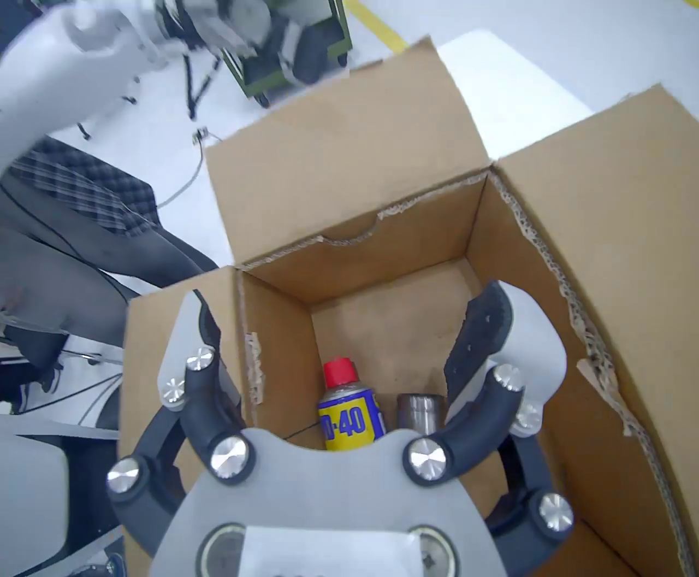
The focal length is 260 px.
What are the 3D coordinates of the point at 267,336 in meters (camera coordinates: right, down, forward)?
(-0.066, 0.052, 0.239)

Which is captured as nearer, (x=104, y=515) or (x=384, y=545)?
(x=384, y=545)

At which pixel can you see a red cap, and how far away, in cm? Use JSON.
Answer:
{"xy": [340, 372], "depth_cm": 27.8}

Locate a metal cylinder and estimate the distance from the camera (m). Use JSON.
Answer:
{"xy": [420, 410], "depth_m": 0.251}

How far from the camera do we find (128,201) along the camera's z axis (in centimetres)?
62.1

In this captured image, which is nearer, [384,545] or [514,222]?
[384,545]

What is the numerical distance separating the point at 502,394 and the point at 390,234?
0.635 ft

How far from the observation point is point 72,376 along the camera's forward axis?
1285 mm

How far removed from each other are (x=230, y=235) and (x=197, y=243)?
1286mm

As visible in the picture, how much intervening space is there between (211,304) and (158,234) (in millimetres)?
612

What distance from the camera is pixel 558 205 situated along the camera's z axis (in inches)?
6.39

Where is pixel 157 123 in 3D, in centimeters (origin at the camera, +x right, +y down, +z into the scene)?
(-133.9, -116.1, 184.2)

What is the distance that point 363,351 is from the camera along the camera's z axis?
326 mm

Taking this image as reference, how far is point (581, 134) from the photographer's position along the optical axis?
0.165 m

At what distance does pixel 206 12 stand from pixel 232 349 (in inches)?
11.54

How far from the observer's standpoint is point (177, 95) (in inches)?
74.32

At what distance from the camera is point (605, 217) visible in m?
0.148

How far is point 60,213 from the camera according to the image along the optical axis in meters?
0.494

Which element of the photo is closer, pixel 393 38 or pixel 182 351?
pixel 182 351
